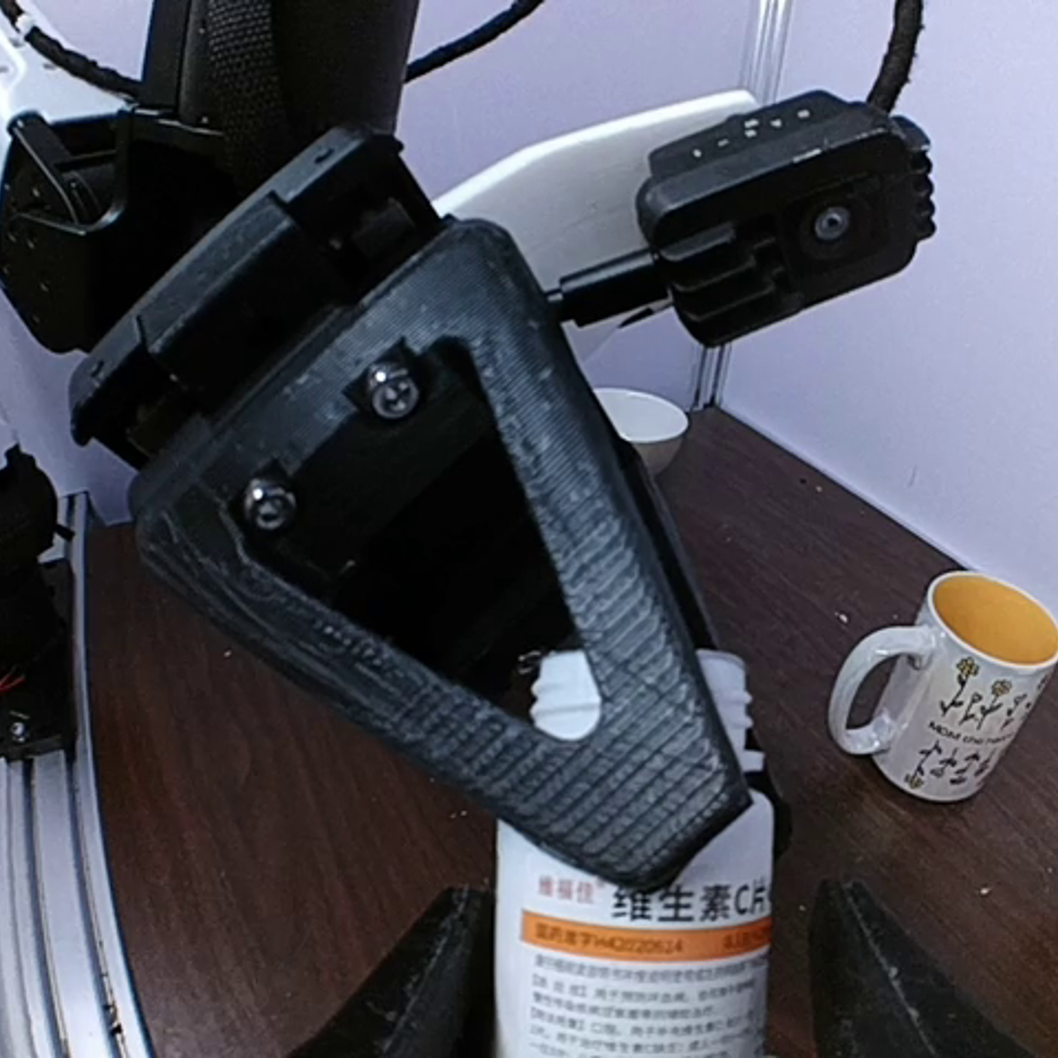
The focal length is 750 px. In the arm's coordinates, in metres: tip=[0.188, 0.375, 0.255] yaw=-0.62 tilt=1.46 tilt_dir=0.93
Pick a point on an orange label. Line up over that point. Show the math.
Orange label: at (574, 937)
Going straight down, the gripper lands at: (652, 925)
Offset right in the picture ≈ -0.011 m
Offset up in the picture ≈ -0.014 m
Picture right, in the arm's axes = (cos(yaw), sin(yaw)) = (cos(-0.62), sin(-0.62)) = (0.814, -0.581)
Picture up, in the arm's axes = (-sin(yaw), cos(yaw)) = (0.581, 0.814)
Move = offset right × picture right + offset up × picture up = -0.011 × (0.814, -0.581) + (-0.014) × (0.581, 0.814) = (-0.017, -0.005) m
New position = tip + move = (0.188, 0.375) + (-0.017, -0.005) = (0.171, 0.370) m
Distance to move = √((-0.017)² + (-0.005)²) = 0.018 m
Lined up before moving (within 0.02 m)? 0.018 < 0.02, so yes
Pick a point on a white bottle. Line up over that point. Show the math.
White bottle: at (609, 970)
Going straight down, the gripper lands at: (652, 925)
Offset right in the picture ≈ -0.007 m
Offset up in the picture ≈ -0.017 m
Picture right, in the arm's axes = (cos(yaw), sin(yaw)) = (cos(-0.62), sin(-0.62)) = (0.814, -0.581)
Picture up, in the arm's axes = (-sin(yaw), cos(yaw)) = (0.581, 0.814)
Move = offset right × picture right + offset up × picture up = -0.007 × (0.814, -0.581) + (-0.017) × (0.581, 0.814) = (-0.016, -0.010) m
New position = tip + move = (0.188, 0.375) + (-0.016, -0.010) = (0.172, 0.365) m
Distance to move = √((-0.016)² + (-0.010)²) = 0.019 m
Lined up before moving (within 0.02 m)? 0.019 < 0.02, so yes
